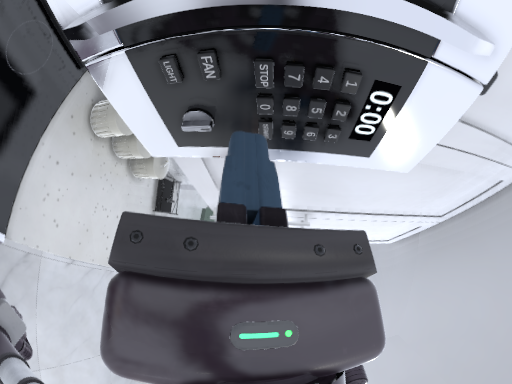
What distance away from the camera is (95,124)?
22.21 inches

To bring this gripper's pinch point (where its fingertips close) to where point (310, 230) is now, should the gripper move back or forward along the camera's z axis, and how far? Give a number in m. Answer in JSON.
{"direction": "back", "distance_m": 0.055}

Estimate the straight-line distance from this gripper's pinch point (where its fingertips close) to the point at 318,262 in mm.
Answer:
83

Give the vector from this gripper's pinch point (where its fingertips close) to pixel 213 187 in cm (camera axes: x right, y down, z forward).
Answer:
(-11.0, 1.0, 44.8)

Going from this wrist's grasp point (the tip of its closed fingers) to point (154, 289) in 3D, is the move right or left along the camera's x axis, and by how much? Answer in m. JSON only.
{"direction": "left", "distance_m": 0.020}

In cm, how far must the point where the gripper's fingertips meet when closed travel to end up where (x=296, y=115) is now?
9.2

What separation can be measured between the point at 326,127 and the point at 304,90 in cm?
5.5

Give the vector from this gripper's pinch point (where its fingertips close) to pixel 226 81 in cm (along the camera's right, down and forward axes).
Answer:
(-1.8, -7.4, 3.5)

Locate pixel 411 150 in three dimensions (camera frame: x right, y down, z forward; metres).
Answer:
(0.198, -0.053, 0.214)

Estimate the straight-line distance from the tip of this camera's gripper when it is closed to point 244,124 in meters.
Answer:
0.101

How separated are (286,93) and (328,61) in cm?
4.9

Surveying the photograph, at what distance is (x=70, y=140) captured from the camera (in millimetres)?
490

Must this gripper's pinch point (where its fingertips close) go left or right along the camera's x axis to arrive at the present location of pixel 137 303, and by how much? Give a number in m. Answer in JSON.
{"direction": "left", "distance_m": 0.024}

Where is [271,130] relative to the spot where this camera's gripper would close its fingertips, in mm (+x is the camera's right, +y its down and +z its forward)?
(24, -43, 85)

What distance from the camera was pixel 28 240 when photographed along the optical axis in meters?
0.332

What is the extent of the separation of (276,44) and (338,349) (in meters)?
0.174

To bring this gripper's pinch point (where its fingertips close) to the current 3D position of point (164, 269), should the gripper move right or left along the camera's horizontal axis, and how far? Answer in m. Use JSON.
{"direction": "left", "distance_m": 0.018}

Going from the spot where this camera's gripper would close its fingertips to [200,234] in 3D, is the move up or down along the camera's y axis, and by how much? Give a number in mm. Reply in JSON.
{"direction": "down", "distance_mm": 35}

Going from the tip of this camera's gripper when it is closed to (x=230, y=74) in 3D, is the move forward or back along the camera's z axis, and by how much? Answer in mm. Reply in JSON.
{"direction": "forward", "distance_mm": 28}

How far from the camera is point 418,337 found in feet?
2.139
